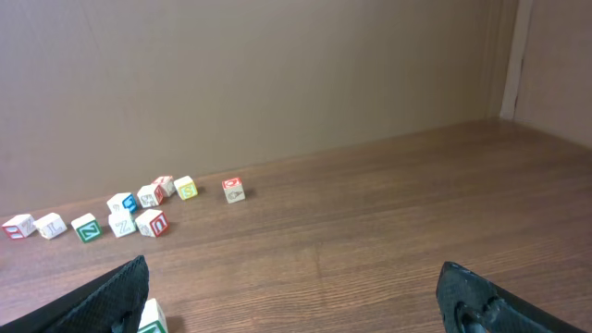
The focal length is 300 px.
<question>For alignment with the red-faced cube located at <151, 221>, would you move the gripper left or right?</question>
<answer>left</answer>
<question>How far ahead of the fingertips, along the approach axis, is the red-faced cube located at <151, 221>?</question>
<answer>29.7 centimeters</answer>
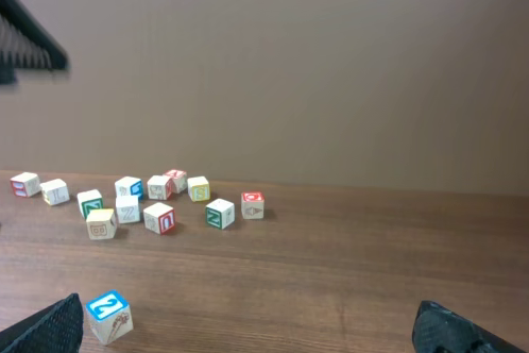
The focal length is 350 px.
<question>How far ahead of the fingertips, along the approach axis, is the red-faced cube located at <253, 197>?</question>
<answer>39.1 centimeters</answer>
